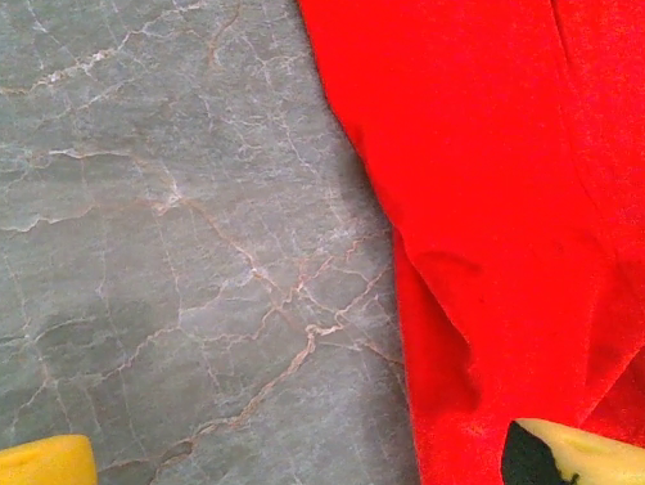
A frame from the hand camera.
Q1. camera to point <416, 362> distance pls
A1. Its depth is about 17.6 cm.

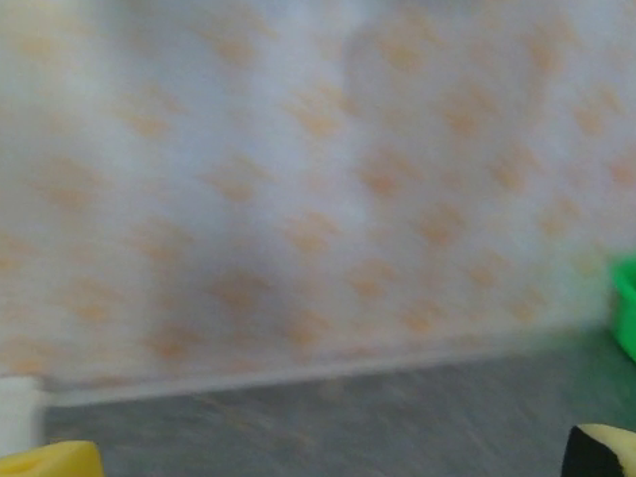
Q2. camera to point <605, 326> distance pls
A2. Its depth is about 69.0 cm.

